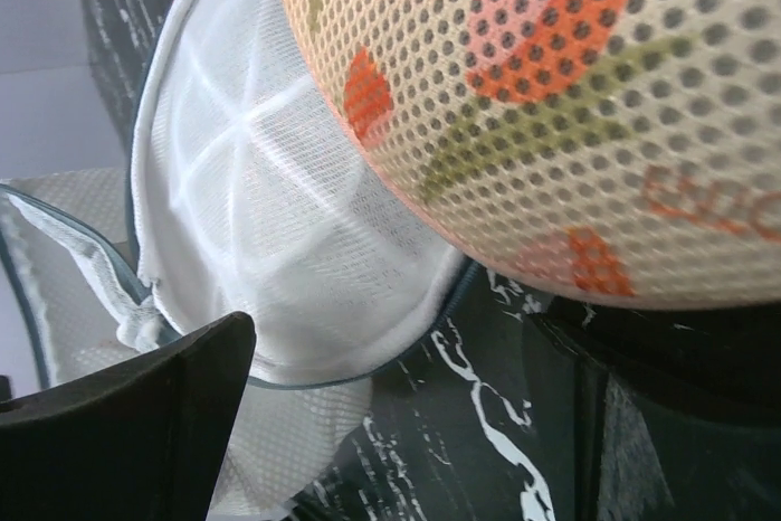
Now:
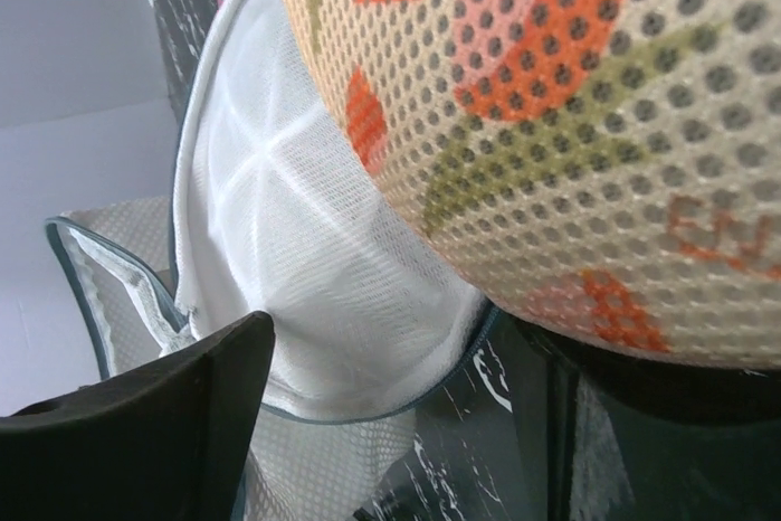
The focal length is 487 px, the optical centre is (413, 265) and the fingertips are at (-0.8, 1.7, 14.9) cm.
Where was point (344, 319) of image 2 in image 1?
[320, 287]
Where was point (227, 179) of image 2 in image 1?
[199, 150]
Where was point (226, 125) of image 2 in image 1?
[196, 97]
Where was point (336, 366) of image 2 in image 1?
[310, 333]
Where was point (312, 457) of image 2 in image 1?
[271, 426]
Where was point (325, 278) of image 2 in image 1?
[304, 248]
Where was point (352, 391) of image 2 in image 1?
[326, 356]
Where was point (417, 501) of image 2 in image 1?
[363, 475]
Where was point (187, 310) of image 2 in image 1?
[149, 281]
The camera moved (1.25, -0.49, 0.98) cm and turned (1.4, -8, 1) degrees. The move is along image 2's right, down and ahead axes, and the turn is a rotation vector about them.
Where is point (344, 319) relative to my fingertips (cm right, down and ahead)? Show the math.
In image 1: (320, 287)
Lens distortion: small
Without the rotation = (320, 287) rotated by (-1.4, 8, -1) degrees = (389, 300)
Shift in x = 389 − 344 = 45 px
Pixels from centre = 389 − 413 = -24 px
Depth = (focal length × move right − pixels from centre × move ahead) ÷ shift = (487 × 1.25 − (-24) × 0.98) ÷ 45 = (608.75 − (-23.52)) ÷ 45 = 632.27 ÷ 45 = 14.1 cm
Right of the camera = (x − centre x) × depth ÷ focal length = (344 − 413) × 14.1 ÷ 487 = -2.0 cm
Down from the camera = (y − centre y) × depth ÷ focal length = (319 − 265) × 14.1 ÷ 487 = 1.6 cm
Offset = (right, down, depth) − fingertips = (-2.0, 1.6, 14.1) − (-0.8, 1.7, 14.9) = (-1.2, -0.1, -0.8) cm
If I closed now, would that point be between the fingertips? yes
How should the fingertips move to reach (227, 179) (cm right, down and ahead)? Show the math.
In image 1: (199, 150)
Lens distortion: small
Without the rotation = (199, 150) rotated by (-1.4, 8, -1) degrees = (275, 171)
Shift in x = 275 − 227 = 48 px
Pixels from centre = 275 − 413 = -138 px
Depth = (focal length × move right − pixels from centre × move ahead) ÷ shift = (487 × 1.25 − (-138) × 0.98) ÷ 48 = (608.75 − (-135.24)) ÷ 48 = 743.99 ÷ 48 = 15.5 cm
Right of the camera = (x − centre x) × depth ÷ focal length = (227 − 413) × 15.5 ÷ 487 = -5.9 cm
Down from the camera = (y − centre y) × depth ÷ focal length = (179 − 265) × 15.5 ÷ 487 = -2.7 cm
Offset = (right, down, depth) − fingertips = (-5.9, -2.7, 15.5) − (-0.8, 1.7, 14.9) = (-5.1, -4.4, 0.6) cm
If I closed now, would that point be between the fingertips? no
